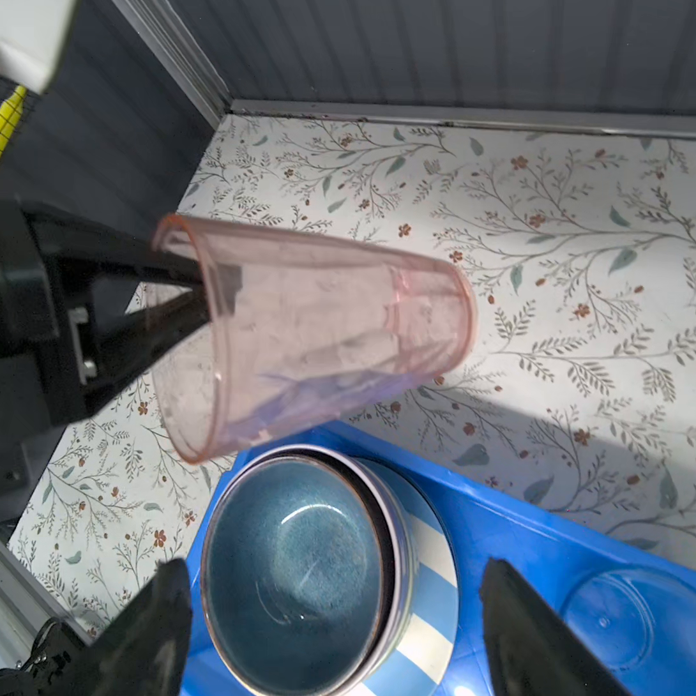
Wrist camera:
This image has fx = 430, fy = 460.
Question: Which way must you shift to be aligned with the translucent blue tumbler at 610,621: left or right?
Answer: right

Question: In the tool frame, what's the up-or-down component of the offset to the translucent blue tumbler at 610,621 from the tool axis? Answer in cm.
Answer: 24.2 cm down

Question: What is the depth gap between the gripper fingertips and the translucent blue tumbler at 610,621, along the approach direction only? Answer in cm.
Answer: roughly 13.9 cm

